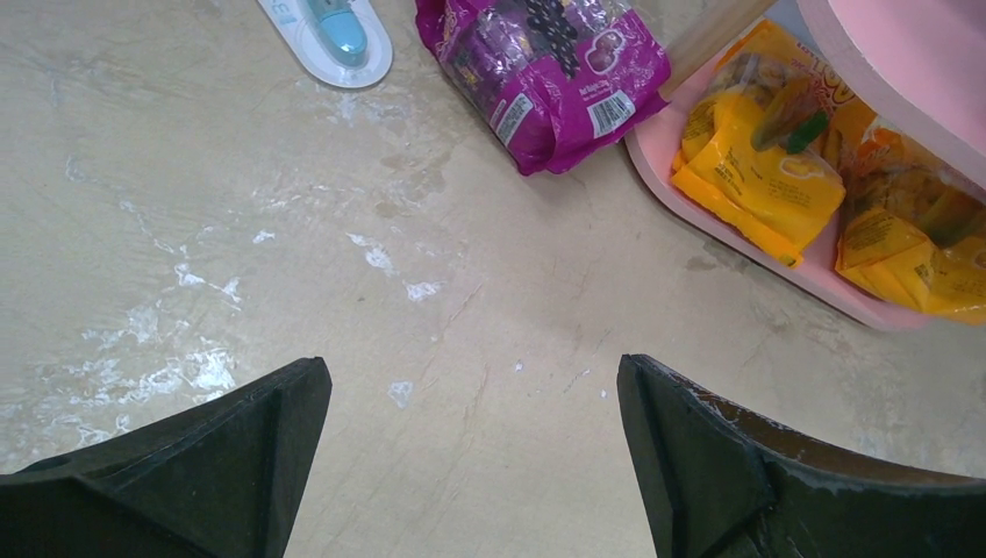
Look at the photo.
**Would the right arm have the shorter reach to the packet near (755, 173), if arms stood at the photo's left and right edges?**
yes

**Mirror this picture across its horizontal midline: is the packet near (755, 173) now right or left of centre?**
right

